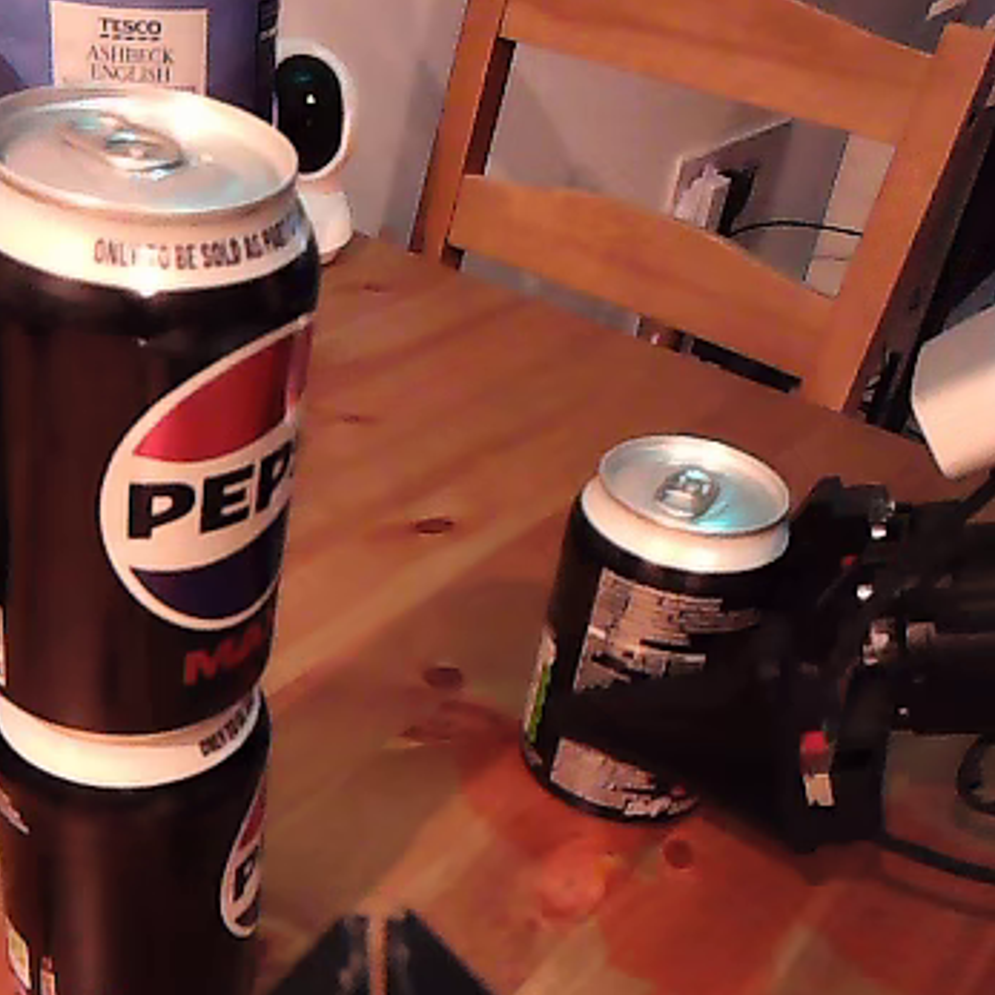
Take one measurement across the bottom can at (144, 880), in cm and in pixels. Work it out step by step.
Real size ~ 6.0 cm
Edges: (2, 882), (258, 879)
Size in pixels = sqrt((258 - 2)**2 + (882 - 879)**2) = 256 px
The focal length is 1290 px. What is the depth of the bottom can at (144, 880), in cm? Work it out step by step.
Depth = focal length * real size / size in pixels = 1290 * 6.0 / 256 = 30.2 cm
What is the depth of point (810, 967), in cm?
38.4
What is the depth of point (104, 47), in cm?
58.8
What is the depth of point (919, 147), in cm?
69.8
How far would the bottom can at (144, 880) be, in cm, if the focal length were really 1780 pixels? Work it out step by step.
Depth = focal length * real size / size in pixels = 1780 * 6.0 / 256 = 41.7 cm
